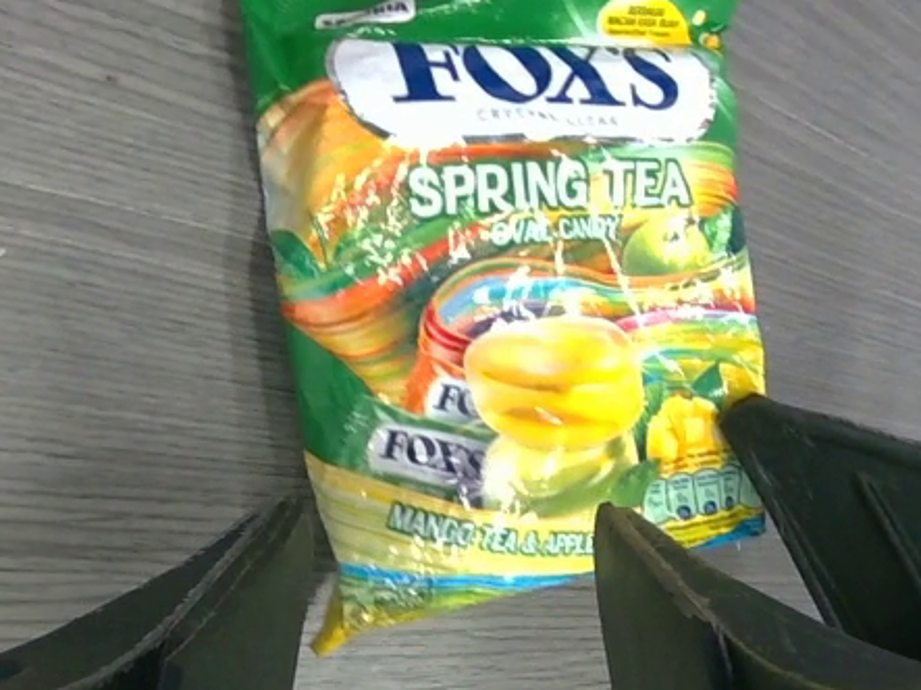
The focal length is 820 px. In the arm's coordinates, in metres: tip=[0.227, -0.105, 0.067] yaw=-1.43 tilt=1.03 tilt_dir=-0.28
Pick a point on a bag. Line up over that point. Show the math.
Bag: at (504, 221)
Where the gripper would land: (368, 505)
Error right in the picture ≈ 0.028 m
Error up in the picture ≈ 0.063 m
Picture right, in the arm's axes = (cos(yaw), sin(yaw)) = (cos(-1.43), sin(-1.43)) = (0.140, -0.990)
Picture up, in the arm's axes = (-sin(yaw), cos(yaw)) = (0.990, 0.140)
Move = error right * picture right + error up * picture up = 0.028 * (0.140, -0.990) + 0.063 * (0.990, 0.140) = (0.066, -0.019) m
Target = tip + move = (0.227, -0.105) + (0.066, -0.019) = (0.293, -0.124) m
Length of the move = sqrt(0.066^2 + (-0.019)^2) = 0.069 m
Lined up to begin with (within 0.02 m)? 0.069 >= 0.02, so no
